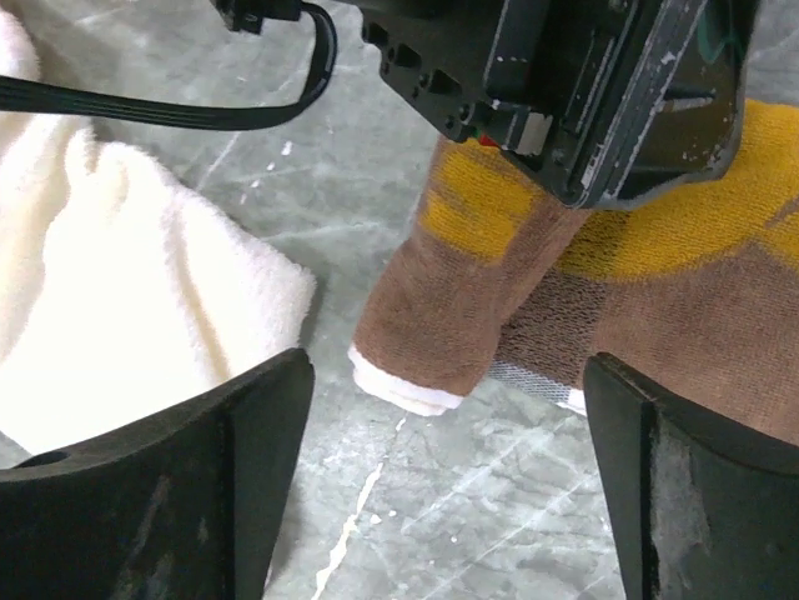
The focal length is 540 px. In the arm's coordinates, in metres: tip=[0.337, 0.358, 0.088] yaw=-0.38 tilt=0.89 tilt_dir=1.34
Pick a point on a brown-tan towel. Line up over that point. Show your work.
Brown-tan towel: pixel (783, 288)
Spot straight below the gripper: (474, 352)
Offset right in the image ≈ 0.105 m
Offset up in the image ≈ 0.023 m
Image right, in the arm's axes = (cos(yaw), sin(yaw)) = (cos(-0.38), sin(-0.38)) = (0.929, -0.371)
Image up, in the arm's axes = (-sin(yaw), cos(yaw)) = (0.371, 0.929)
Move = offset right × image right + offset up × image up = 0.105 × (0.929, -0.371) + 0.023 × (0.371, 0.929) = (0.106, -0.018) m
Goal = tip + move = (0.337, 0.358) + (0.106, -0.018) = (0.443, 0.340) m
Length of the move = √(0.106² + (-0.018)²) = 0.108 m
Lined up before moving (within 0.02 m)? 0.108 ≥ 0.02, so no
